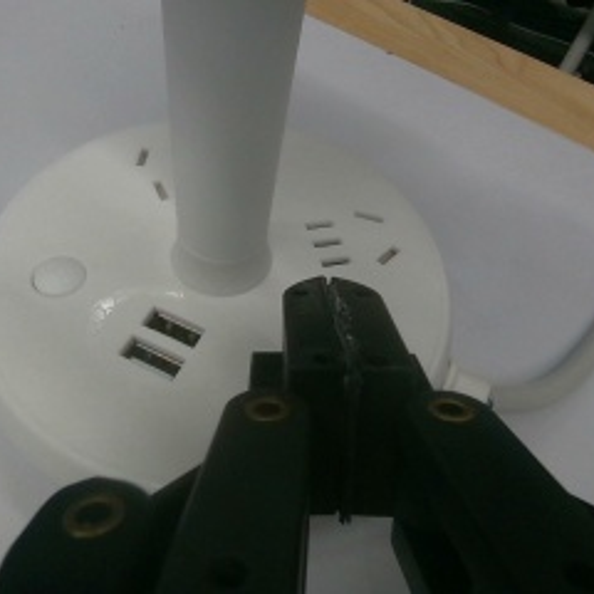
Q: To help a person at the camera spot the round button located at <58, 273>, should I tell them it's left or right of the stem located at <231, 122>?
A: left
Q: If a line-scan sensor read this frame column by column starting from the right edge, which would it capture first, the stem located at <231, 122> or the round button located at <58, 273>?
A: the stem
